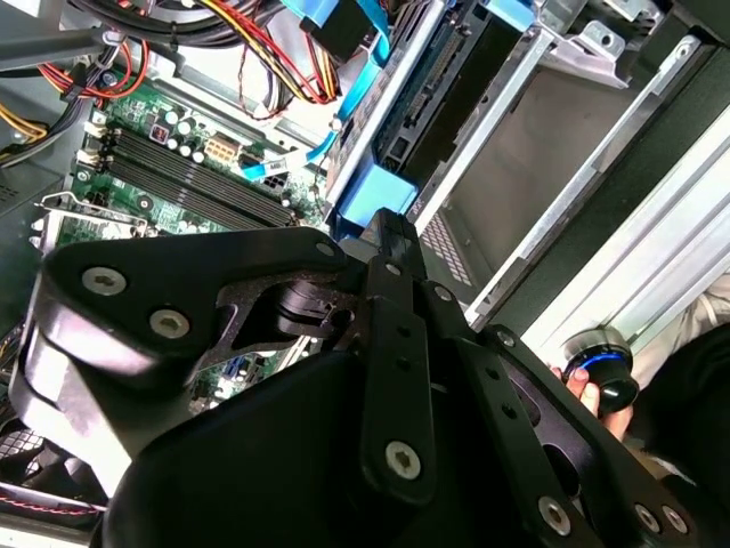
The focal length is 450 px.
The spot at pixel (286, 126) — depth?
About 315 millimetres.

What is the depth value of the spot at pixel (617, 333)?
About 427 millimetres.

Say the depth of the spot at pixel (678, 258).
About 391 millimetres.

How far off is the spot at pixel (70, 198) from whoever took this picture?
About 310 millimetres.

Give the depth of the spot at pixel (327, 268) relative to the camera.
About 110 millimetres.

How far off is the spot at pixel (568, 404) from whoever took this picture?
About 105 millimetres.

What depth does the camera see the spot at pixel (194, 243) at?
About 91 millimetres.

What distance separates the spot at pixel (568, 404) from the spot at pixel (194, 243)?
About 91 millimetres.

